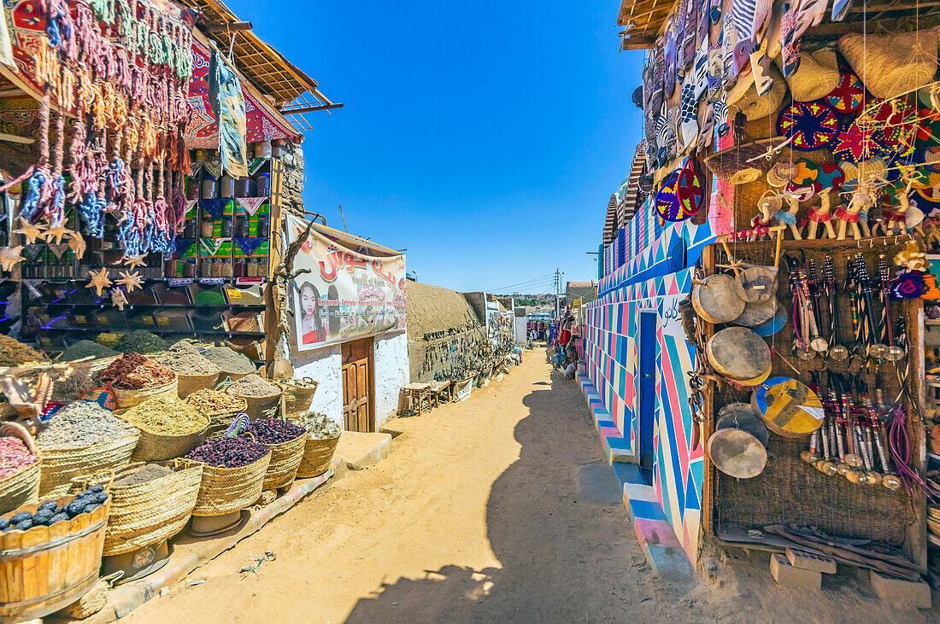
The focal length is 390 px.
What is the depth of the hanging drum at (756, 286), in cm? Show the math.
Edge pixels: (735, 283), (777, 283)
Physical size ≈ 26.8 cm
Apparent size = 777 - 735 = 42 px
Depth = focal length * physical size / apparent size = 390 * 26.8 / 42 = 248.9 cm
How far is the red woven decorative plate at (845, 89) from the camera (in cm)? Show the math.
Edge pixels: (855, 74), (837, 111)
Physical size ≈ 26.6 cm
Apparent size = sqrt((855 - 837)^2 + (111 - 74)^2) = 41 px
Depth = focal length * physical size / apparent size = 390 * 26.6 / 41 = 253.0 cm
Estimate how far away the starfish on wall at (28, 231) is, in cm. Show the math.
Edge pixels: (15, 228), (43, 239)
Physical size ≈ 27.2 cm
Apparent size = sqrt((43 - 15)^2 + (239 - 228)^2) = 30 px
Depth = focal length * physical size / apparent size = 390 * 27.2 / 30 = 353.6 cm
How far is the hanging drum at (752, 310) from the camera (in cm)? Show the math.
Edge pixels: (734, 320), (776, 310)
Physical size ≈ 28.9 cm
Apparent size = sqrt((776 - 734)^2 + (320 - 310)^2) = 43 px
Depth = focal length * physical size / apparent size = 390 * 28.9 / 43 = 262.1 cm
